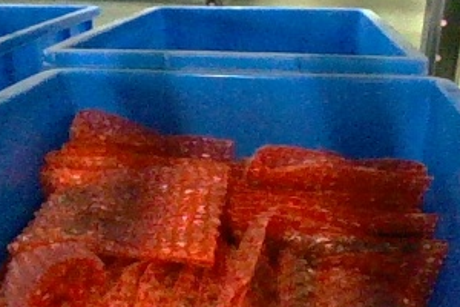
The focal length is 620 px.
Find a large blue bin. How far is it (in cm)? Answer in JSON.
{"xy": [246, 40], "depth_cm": 97.2}
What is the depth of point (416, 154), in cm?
52.4
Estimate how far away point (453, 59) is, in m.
0.792
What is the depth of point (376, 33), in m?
0.762
